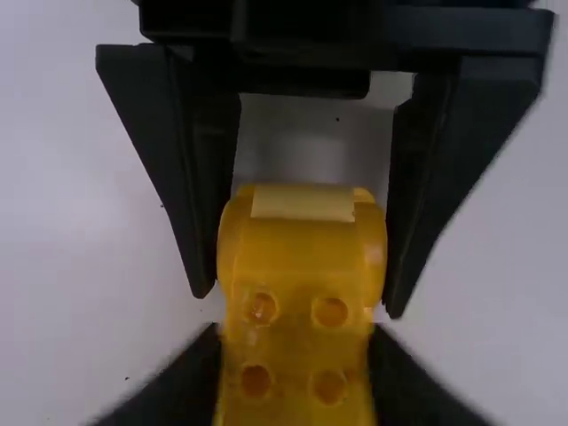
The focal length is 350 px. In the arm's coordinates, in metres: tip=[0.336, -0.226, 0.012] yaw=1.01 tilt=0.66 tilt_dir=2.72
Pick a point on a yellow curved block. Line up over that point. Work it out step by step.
Yellow curved block: at (300, 265)
Going straight down, the gripper lands at: (293, 342)
Gap right in the picture ≈ 0.004 m
Gap up in the picture ≈ 0.020 m
Picture right, in the arm's axes = (cos(yaw), sin(yaw)) = (cos(1.01), sin(1.01)) = (0.532, 0.847)
Picture up, in the arm's axes = (-sin(yaw), cos(yaw)) = (-0.847, 0.532)
Move = gap right × picture right + gap up × picture up = 0.004 × (0.532, 0.847) + 0.020 × (-0.847, 0.532) = (-0.015, 0.014) m
Goal = tip + move = (0.336, -0.226) + (-0.015, 0.014) = (0.321, -0.212) m
Distance to move = √((-0.015)² + 0.014²) = 0.021 m
Lined up to begin with (within 0.02 m)? 0.021 ≥ 0.02, so no
